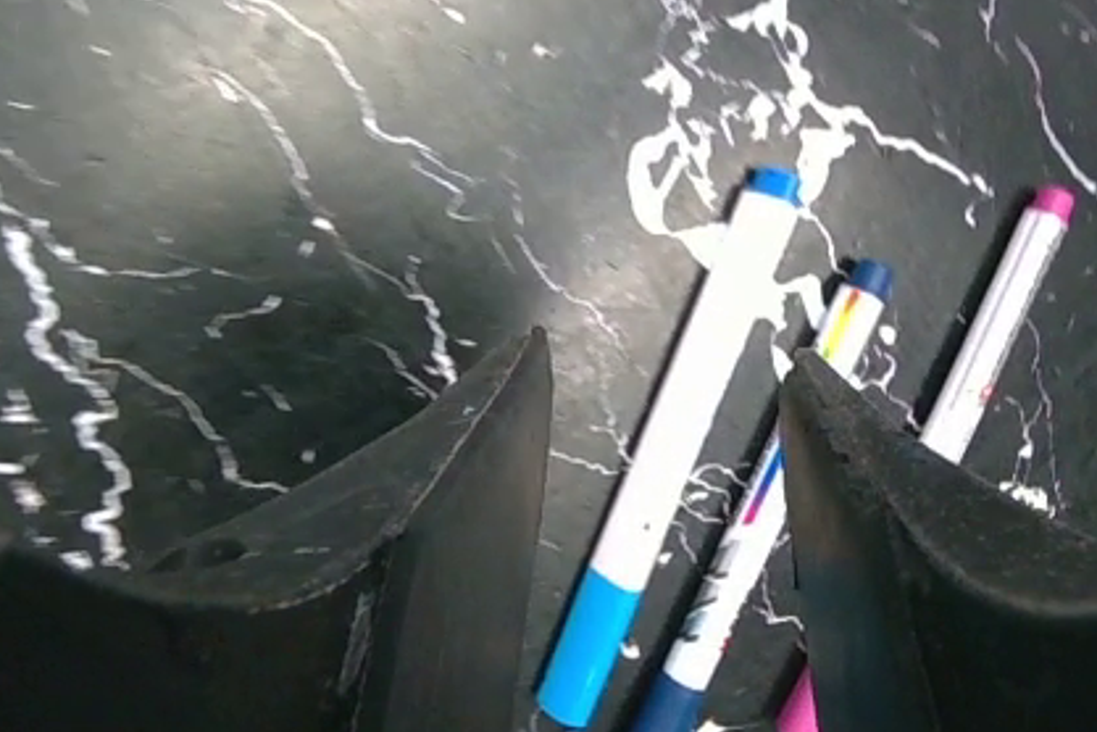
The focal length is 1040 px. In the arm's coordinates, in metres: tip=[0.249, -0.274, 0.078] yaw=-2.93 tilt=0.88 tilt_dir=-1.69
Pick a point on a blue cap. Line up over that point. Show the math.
Blue cap: at (601, 614)
Spot straight below the gripper: (544, 314)
Offset right in the image ≈ 0.009 m
Offset up in the image ≈ -0.061 m
Image right, in the arm's axes = (cos(yaw), sin(yaw)) = (cos(-2.93), sin(-2.93)) = (-0.978, -0.210)
Image up, in the arm's axes = (-sin(yaw), cos(yaw)) = (0.210, -0.978)
Move = offset right * image right + offset up * image up = 0.009 * (-0.978, -0.210) + (-0.061) * (0.210, -0.978) = (-0.022, 0.058) m
New position = tip + move = (0.249, -0.274) + (-0.022, 0.058) = (0.227, -0.216) m
Distance to move = sqrt((-0.022)^2 + 0.058^2) = 0.062 m
Already lined up (within 0.02 m)? 0.062 >= 0.02, so no
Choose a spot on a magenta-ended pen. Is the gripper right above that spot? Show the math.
Magenta-ended pen: at (1040, 233)
Spot straight below the gripper: (544, 314)
Offset right in the image ≈ 0.116 m
Offset up in the image ≈ 0.016 m
Image right, in the arm's axes = (cos(yaw), sin(yaw)) = (cos(-2.93), sin(-2.93)) = (-0.978, -0.210)
Image up, in the arm's axes = (-sin(yaw), cos(yaw)) = (0.210, -0.978)
Move = offset right * image right + offset up * image up = 0.116 * (-0.978, -0.210) + 0.016 * (0.210, -0.978) = (-0.110, -0.040) m
New position = tip + move = (0.249, -0.274) + (-0.110, -0.040) = (0.139, -0.314) m
Distance to move = sqrt((-0.110)^2 + (-0.040)^2) = 0.117 m
Lined up (within 0.02 m)? 0.117 >= 0.02, so no
